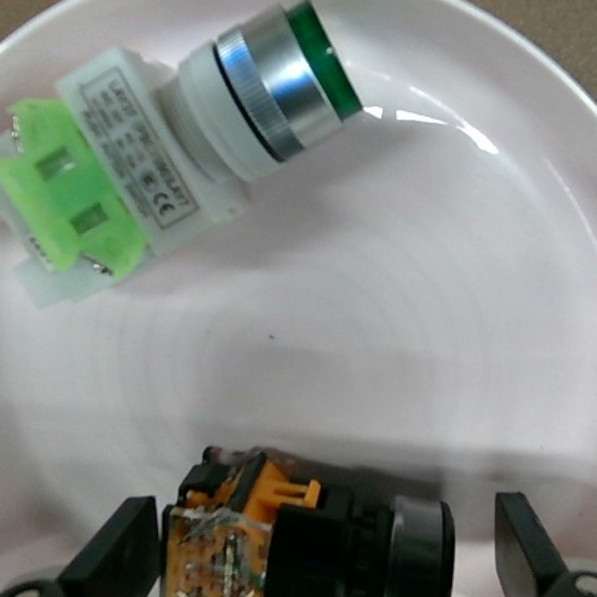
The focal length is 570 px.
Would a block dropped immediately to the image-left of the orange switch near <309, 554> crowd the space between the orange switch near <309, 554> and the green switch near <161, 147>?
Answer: yes
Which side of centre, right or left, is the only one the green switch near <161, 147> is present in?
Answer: left
